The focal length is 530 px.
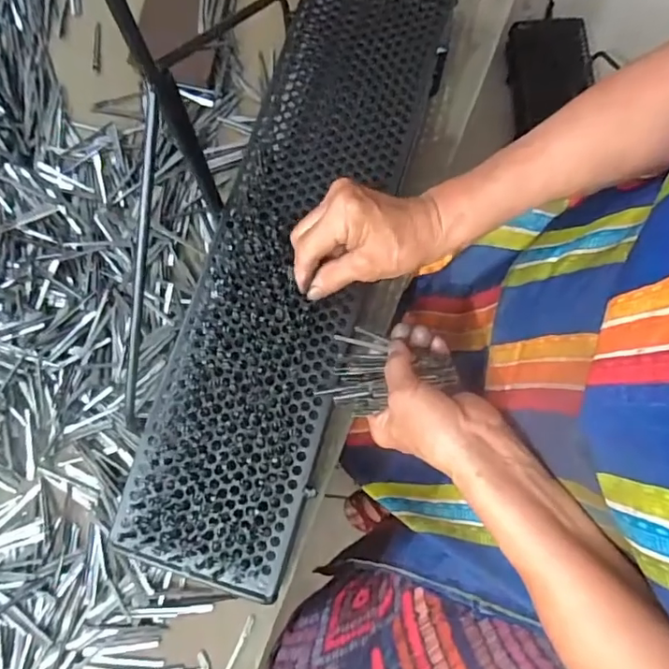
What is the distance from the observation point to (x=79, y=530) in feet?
1.568

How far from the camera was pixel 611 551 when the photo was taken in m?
0.323

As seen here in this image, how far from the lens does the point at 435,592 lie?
43.4cm

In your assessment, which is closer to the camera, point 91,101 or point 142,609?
point 142,609

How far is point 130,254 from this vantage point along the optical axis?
0.540 meters

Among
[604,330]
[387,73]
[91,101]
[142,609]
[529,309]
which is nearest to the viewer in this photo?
[604,330]

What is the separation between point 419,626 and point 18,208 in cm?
56.2

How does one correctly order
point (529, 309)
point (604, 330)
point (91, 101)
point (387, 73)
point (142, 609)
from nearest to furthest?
point (604, 330)
point (529, 309)
point (142, 609)
point (387, 73)
point (91, 101)

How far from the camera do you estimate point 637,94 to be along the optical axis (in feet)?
1.175

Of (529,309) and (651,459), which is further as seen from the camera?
(529,309)

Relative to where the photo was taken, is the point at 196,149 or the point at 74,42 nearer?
the point at 196,149

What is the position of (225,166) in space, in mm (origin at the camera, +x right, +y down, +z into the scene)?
(-116, -177, 570)

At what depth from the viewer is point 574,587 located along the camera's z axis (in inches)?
12.34

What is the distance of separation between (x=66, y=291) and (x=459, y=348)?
388 mm

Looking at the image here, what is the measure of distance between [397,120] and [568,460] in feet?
1.125

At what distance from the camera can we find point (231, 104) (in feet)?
1.894

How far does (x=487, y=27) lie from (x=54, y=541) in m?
0.674

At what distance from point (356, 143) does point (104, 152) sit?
0.275 m

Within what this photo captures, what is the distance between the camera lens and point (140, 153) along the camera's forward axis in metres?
0.570

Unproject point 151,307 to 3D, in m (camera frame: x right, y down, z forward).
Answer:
(-0.181, -0.026, 0.516)

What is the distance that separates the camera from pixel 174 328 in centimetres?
51.4

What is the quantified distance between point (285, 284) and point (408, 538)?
25.4 cm

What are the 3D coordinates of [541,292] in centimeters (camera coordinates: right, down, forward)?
(15.1, -3.0, 39.5)
